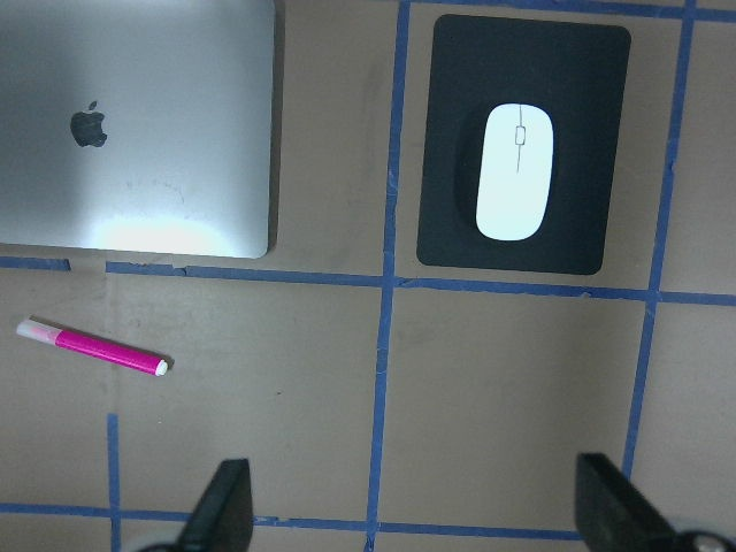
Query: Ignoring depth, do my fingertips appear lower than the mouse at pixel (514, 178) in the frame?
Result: Yes
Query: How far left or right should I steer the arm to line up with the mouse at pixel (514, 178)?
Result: Right 10.6 cm
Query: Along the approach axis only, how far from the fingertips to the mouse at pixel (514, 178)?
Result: 29.4 cm
